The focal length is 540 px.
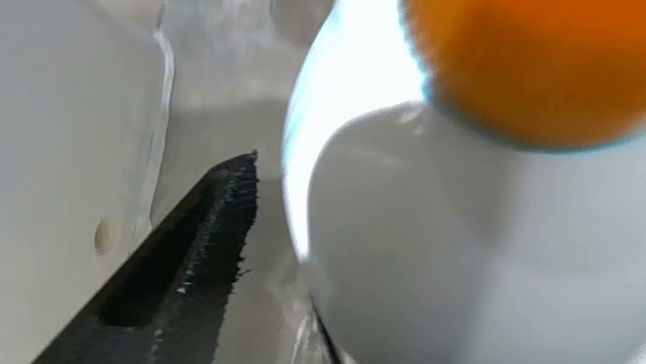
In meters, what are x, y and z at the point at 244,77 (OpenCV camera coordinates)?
(-0.044, -0.060, 0.322)

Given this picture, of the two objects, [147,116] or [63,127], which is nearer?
[63,127]

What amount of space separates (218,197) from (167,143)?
8.46 inches

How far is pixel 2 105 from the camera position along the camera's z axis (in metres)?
0.20

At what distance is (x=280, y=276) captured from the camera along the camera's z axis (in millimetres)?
289

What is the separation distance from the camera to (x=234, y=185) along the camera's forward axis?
0.11m

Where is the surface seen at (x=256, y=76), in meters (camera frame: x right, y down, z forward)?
(-0.037, -0.061, 0.322)

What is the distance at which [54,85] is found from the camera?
21.9 cm

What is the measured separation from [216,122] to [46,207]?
4.56 inches

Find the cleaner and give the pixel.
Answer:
(484, 262)

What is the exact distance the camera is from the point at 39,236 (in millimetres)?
214

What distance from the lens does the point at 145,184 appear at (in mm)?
283

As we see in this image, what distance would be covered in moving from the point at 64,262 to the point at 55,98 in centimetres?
6.5

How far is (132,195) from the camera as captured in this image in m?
0.27

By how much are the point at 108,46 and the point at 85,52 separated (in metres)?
0.02

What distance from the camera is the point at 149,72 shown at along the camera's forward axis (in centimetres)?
28.5
